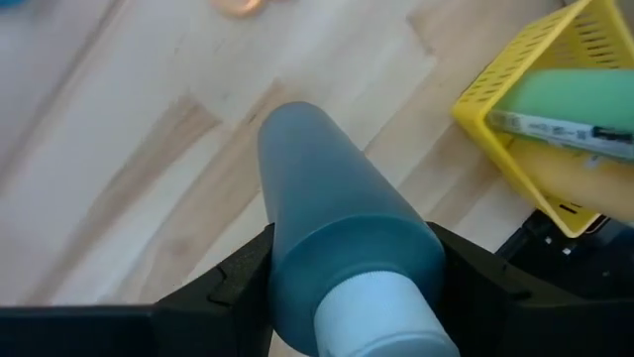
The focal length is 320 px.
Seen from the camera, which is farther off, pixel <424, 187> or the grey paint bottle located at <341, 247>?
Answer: pixel <424, 187>
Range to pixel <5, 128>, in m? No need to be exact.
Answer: 0.20 m
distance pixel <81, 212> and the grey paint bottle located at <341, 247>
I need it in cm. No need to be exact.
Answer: 24 cm
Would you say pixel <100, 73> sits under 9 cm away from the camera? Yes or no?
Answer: no
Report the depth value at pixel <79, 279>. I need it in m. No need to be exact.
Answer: 0.24 m
